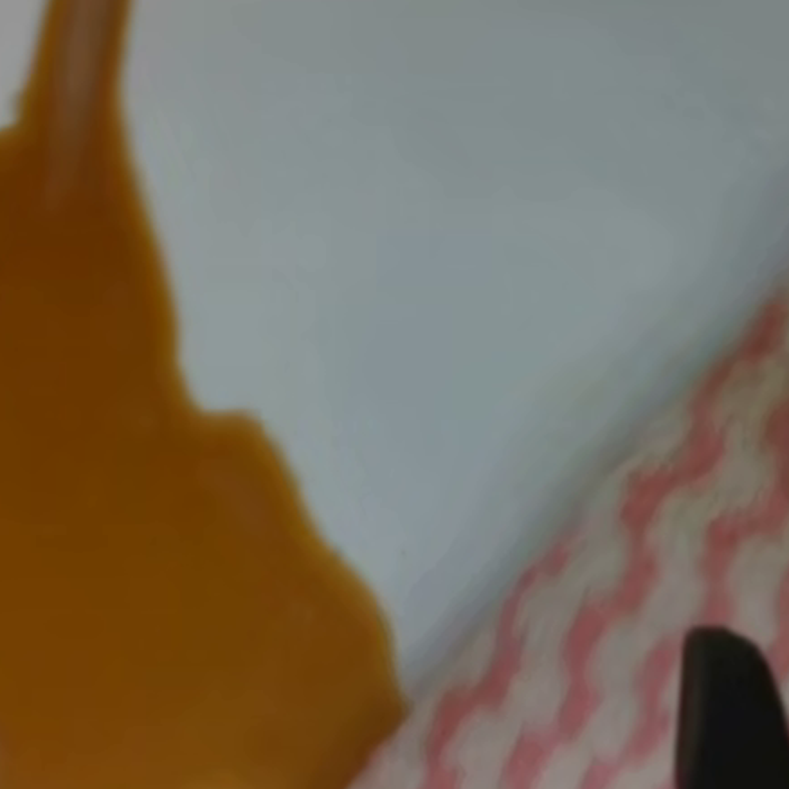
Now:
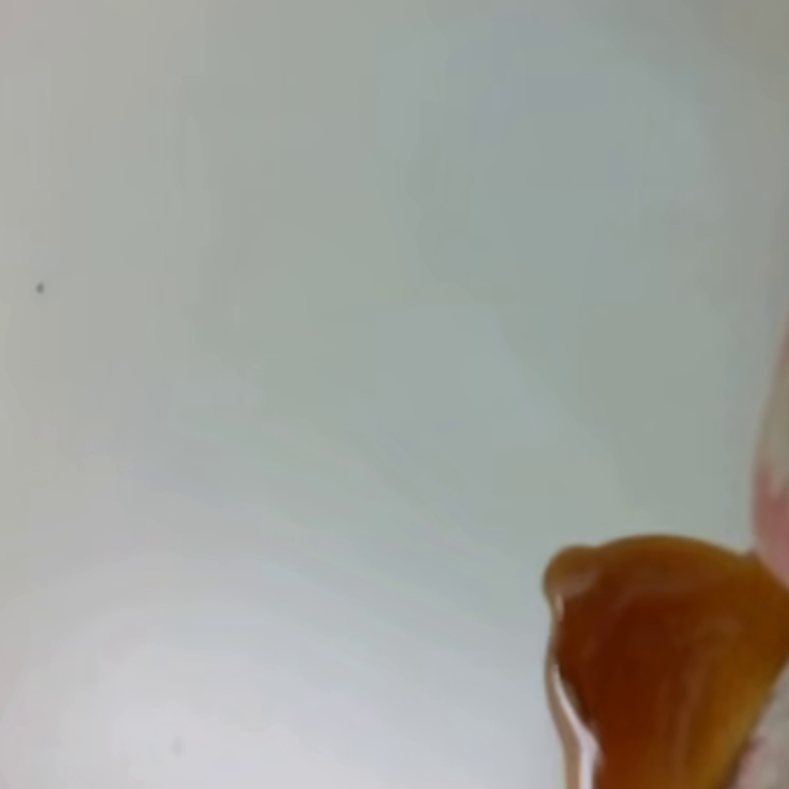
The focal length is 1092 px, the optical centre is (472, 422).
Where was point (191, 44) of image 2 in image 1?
out of view
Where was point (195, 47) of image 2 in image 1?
out of view
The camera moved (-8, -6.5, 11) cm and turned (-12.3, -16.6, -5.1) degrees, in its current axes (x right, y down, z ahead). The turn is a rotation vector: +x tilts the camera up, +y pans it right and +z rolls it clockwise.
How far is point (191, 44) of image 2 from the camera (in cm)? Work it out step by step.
Match in image 1: out of view, so can't triangulate
Depth ≈ 14.3 cm
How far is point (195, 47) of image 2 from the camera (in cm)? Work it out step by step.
Match in image 1: out of view, so can't triangulate
Depth ≈ 14.3 cm
